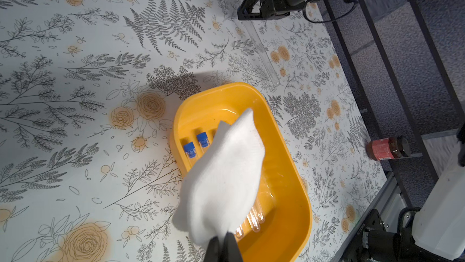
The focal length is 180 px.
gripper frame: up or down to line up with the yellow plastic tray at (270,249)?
down
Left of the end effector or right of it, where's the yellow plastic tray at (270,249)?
right
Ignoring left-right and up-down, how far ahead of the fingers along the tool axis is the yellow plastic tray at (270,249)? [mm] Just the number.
113
